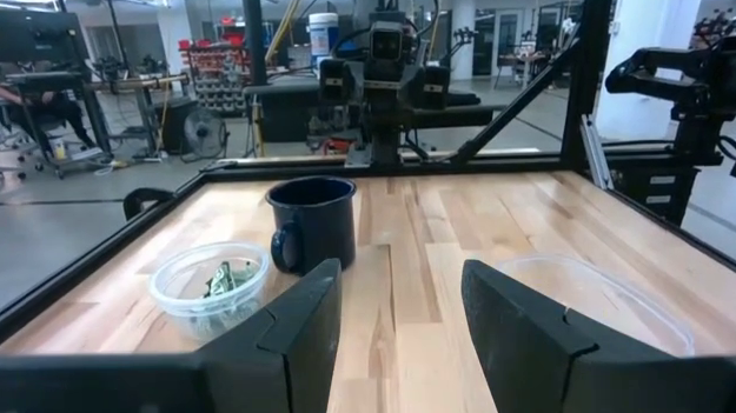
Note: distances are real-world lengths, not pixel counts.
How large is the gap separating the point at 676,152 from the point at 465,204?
463 millimetres

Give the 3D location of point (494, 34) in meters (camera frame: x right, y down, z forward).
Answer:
(1.284, -1.752, 3.875)

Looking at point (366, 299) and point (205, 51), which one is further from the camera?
point (205, 51)

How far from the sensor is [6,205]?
2.66 metres

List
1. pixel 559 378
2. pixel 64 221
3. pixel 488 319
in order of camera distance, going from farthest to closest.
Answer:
pixel 64 221 → pixel 488 319 → pixel 559 378

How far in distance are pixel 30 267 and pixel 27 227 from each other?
0.59m

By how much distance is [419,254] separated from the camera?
0.46m

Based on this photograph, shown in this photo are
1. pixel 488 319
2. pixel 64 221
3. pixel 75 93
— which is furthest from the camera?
pixel 75 93

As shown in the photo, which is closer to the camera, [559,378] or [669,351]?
[559,378]

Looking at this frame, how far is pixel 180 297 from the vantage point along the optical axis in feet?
1.31

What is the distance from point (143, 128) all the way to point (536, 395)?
4.14 metres

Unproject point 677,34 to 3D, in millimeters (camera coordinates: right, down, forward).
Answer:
(1909, -1060, 2332)

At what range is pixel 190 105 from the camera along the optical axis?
3.48 m

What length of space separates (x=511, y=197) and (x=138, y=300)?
1.722 feet

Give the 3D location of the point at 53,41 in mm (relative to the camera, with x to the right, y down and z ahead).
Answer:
(-2638, -1384, 3180)

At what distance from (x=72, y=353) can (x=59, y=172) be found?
3.73 meters

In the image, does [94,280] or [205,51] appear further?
[205,51]

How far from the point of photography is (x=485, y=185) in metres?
0.65

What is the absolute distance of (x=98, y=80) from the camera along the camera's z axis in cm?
350.6

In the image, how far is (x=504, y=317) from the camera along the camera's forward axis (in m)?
0.08

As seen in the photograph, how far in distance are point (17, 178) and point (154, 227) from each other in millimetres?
3694

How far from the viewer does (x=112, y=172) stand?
3.23 metres

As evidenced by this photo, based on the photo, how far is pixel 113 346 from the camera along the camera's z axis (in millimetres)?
345
